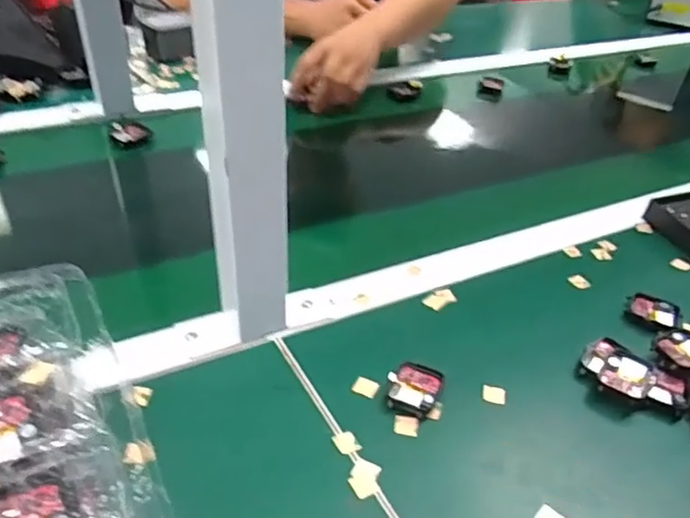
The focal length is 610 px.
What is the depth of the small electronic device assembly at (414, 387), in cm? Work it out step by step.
Endpoints: (387, 377), (441, 392)
True size ≈ 4.1 cm
Apparent size = √((441 - 387)² + (392 - 377)²) = 56 px
Distance from the camera = focal length · true size / apparent size = 610 · 4.1 / 56 = 44.7 cm
